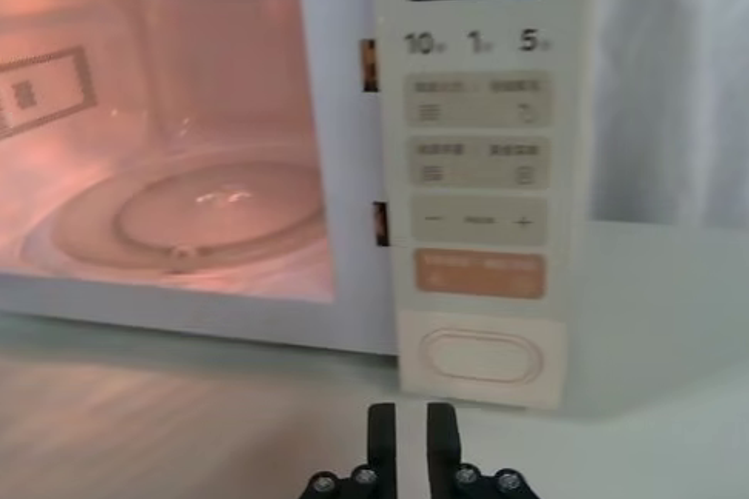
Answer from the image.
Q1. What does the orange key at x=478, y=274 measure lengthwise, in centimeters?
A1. 5.8cm

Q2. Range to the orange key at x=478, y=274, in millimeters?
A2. 273mm

